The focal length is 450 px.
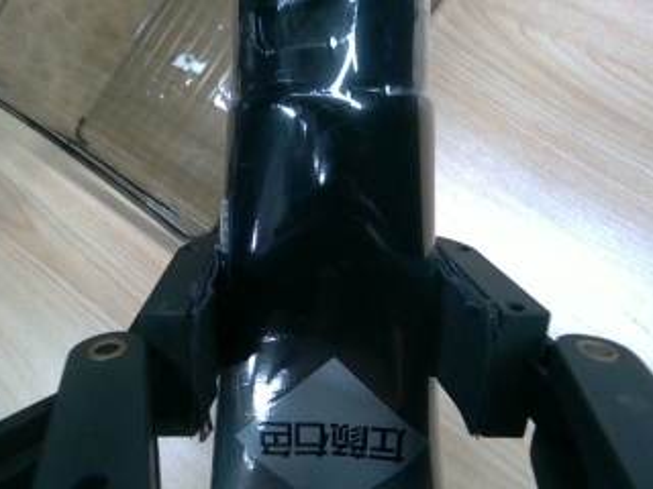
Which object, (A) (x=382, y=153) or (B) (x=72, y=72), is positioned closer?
(A) (x=382, y=153)

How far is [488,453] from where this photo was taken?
0.199m

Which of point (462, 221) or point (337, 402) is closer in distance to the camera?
point (337, 402)

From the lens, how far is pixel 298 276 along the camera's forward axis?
7.9 cm

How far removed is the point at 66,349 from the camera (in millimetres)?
238

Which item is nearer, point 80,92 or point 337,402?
point 337,402

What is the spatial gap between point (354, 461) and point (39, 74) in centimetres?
24.5

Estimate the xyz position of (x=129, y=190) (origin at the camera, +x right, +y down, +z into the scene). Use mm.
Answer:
(-114, -31, 247)

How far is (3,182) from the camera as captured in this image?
10.35 inches

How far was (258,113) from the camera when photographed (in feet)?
0.261

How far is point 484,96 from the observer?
0.223 m

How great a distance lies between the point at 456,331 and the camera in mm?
83

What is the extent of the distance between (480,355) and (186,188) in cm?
20.1

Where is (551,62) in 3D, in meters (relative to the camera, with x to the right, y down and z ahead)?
(0.107, -0.087, 0.221)

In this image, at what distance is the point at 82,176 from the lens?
9.99 inches

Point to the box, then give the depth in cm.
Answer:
(325,204), 7.8 cm

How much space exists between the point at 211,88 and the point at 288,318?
206mm
